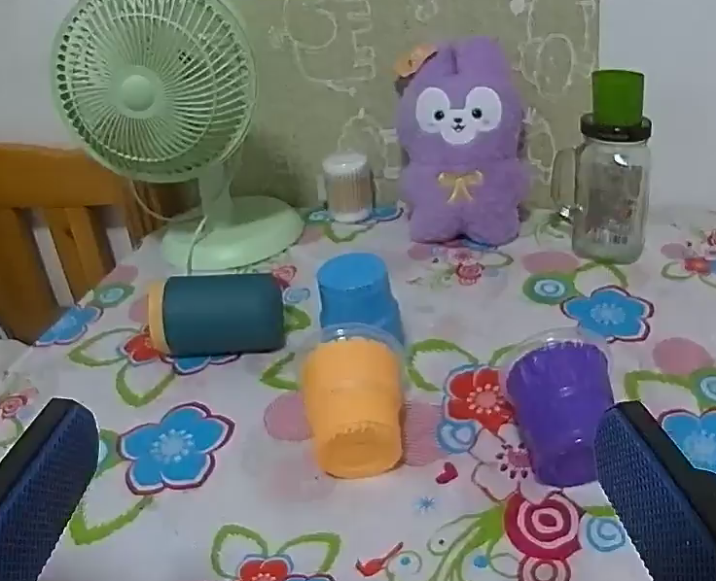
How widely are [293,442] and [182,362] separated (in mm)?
147

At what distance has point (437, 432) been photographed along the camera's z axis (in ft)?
1.306

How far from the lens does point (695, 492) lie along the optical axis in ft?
0.257

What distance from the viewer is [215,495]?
0.365m

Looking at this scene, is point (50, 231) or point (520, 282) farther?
point (50, 231)

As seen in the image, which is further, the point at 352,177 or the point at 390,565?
the point at 352,177

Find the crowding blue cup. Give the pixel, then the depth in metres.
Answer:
(357, 294), 0.428 metres

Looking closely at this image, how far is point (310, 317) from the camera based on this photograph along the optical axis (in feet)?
1.782

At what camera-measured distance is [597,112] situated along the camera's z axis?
1.686 feet

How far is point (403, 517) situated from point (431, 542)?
0.085 feet

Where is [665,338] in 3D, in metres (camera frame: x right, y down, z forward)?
(0.255, 0.044, 0.451)

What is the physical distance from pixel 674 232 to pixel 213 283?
19.55 inches

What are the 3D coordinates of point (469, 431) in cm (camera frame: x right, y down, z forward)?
(7.5, 9.7, 39.5)

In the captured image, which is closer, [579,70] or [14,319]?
[579,70]

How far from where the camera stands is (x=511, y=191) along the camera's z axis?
606 millimetres

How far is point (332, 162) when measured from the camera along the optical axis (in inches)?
27.38

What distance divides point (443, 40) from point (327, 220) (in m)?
0.257

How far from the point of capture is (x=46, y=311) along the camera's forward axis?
94.9cm
